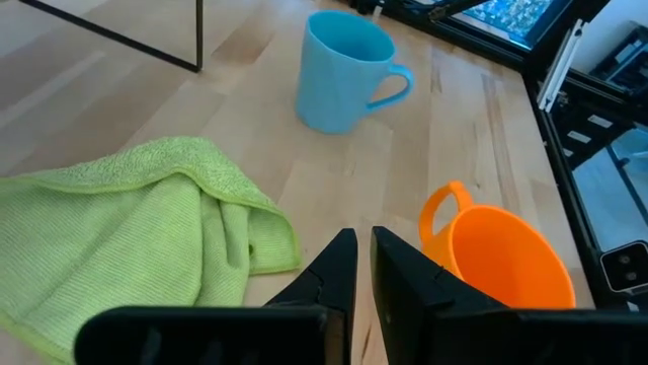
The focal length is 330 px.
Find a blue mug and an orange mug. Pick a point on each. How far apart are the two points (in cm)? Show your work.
Blue mug: at (329, 97), depth ≈ 31.9 cm
Orange mug: at (487, 247), depth ≈ 24.0 cm
Gap in the image plane ≈ 17.5 cm
Depth gap = 31.9 - 24.0 = 7.9 cm
Straight-line distance = sqrt(gap in the image plane^2 + depth gap^2) = sqrt(17.5^2 + 7.9^2) = 19.2 cm
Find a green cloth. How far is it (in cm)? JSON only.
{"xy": [145, 227], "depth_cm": 21.3}
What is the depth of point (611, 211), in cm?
186.1
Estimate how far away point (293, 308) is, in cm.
3.5
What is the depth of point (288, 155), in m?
0.32
